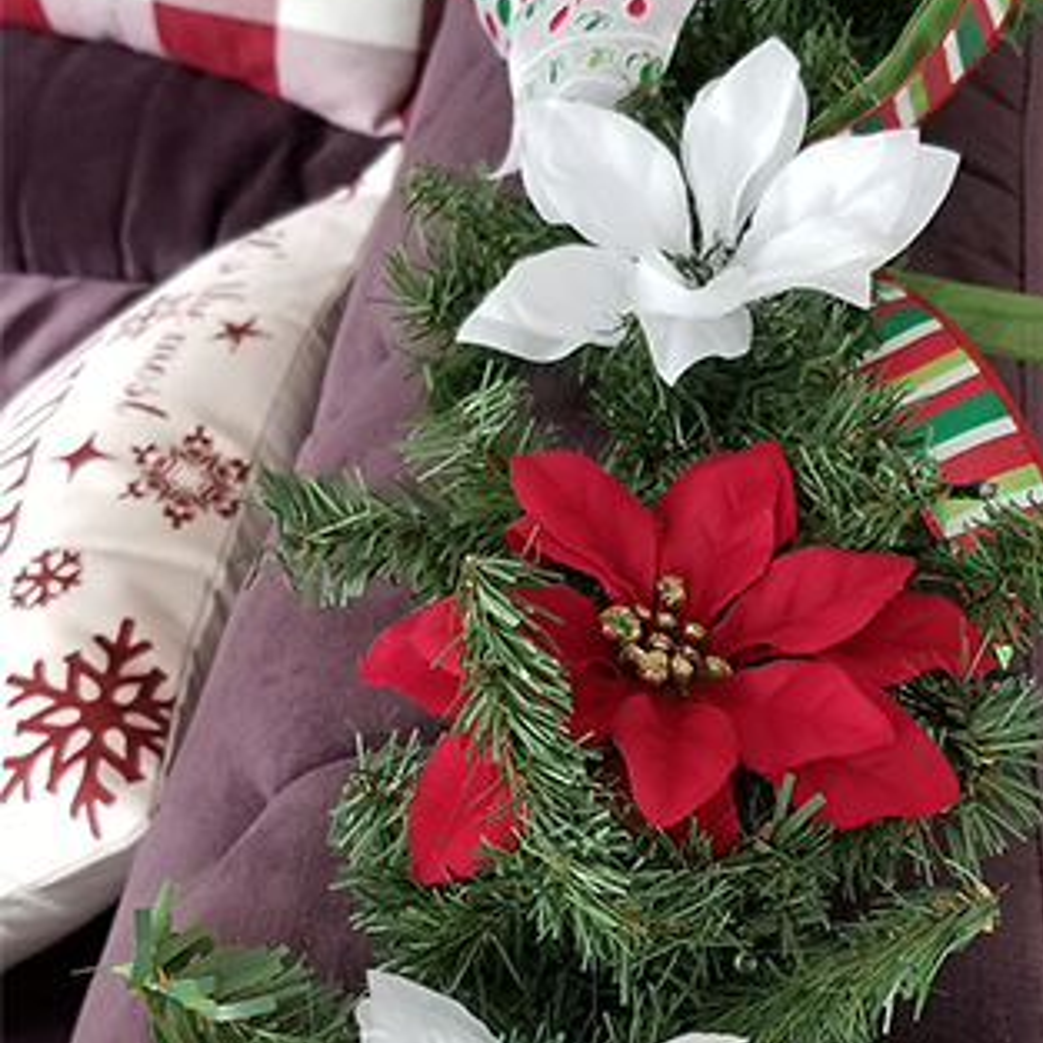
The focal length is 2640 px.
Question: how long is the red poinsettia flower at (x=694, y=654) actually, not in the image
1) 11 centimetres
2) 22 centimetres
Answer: 2

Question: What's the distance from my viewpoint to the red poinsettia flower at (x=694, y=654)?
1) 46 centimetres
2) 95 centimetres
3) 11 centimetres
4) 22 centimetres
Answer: 2

